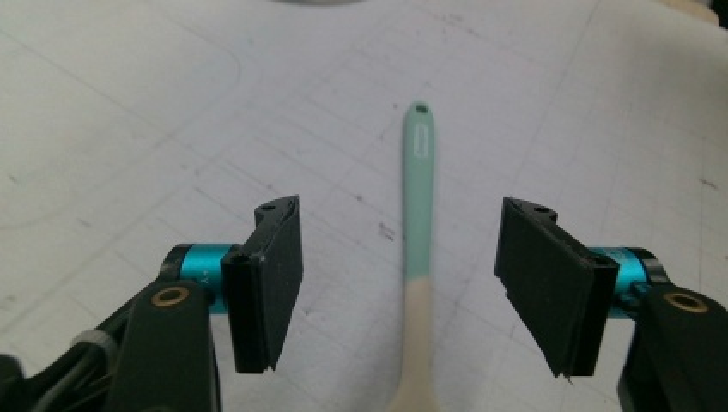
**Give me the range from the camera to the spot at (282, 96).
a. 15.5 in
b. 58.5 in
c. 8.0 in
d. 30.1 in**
c

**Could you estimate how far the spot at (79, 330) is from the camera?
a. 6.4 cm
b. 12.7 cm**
b

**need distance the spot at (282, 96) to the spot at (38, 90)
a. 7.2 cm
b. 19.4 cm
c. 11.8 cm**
c

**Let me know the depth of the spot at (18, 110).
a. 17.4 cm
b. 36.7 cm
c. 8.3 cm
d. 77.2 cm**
a

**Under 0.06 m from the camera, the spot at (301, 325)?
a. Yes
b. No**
b

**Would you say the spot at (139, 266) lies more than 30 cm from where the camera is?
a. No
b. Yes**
a

